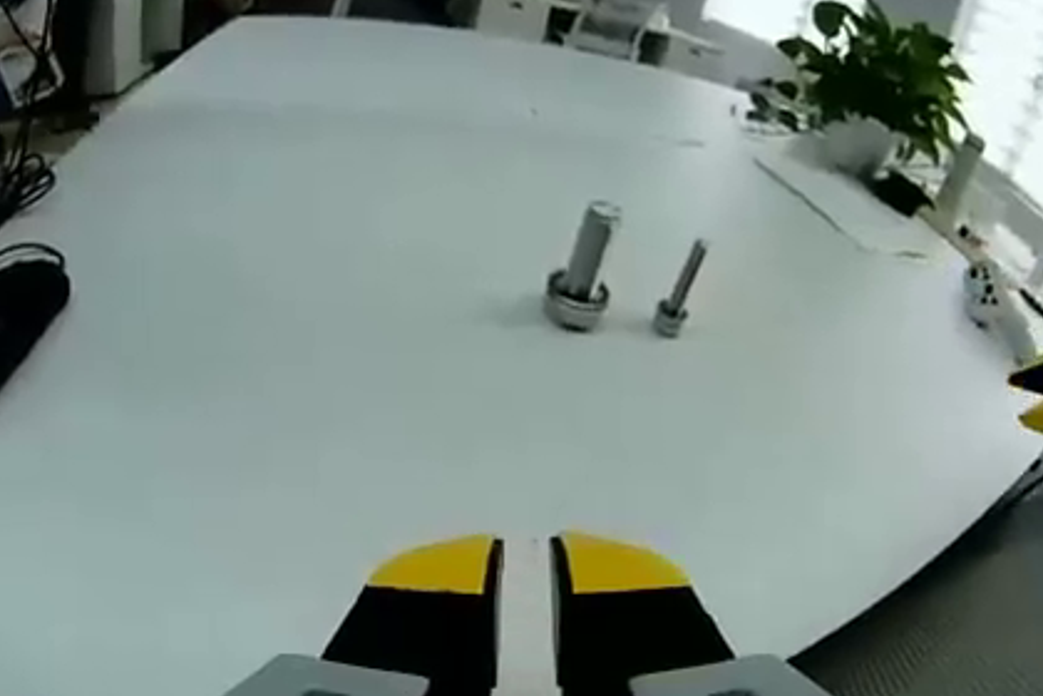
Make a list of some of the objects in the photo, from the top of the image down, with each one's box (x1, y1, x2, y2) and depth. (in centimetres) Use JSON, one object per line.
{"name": "green potted plant", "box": [752, 0, 968, 179], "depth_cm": 78.6}
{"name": "metal bolt", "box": [561, 201, 621, 301], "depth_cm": 26.1}

